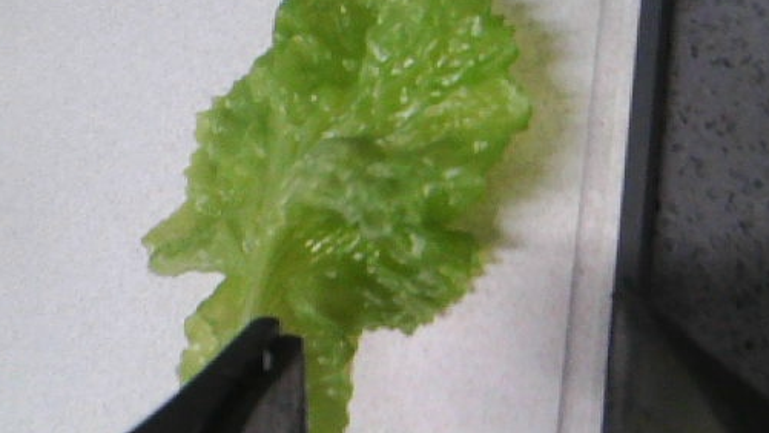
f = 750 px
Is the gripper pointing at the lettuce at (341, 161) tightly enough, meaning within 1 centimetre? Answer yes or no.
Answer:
No
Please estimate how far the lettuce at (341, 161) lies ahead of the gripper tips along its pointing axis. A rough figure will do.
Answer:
8 centimetres
